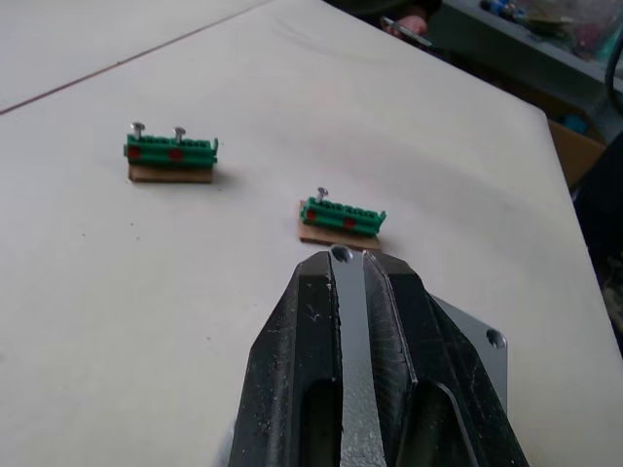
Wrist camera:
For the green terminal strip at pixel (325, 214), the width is 1.3 cm.
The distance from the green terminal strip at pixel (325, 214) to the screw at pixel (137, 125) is 11.0 cm.
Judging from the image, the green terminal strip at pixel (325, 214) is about 4.7 cm long.
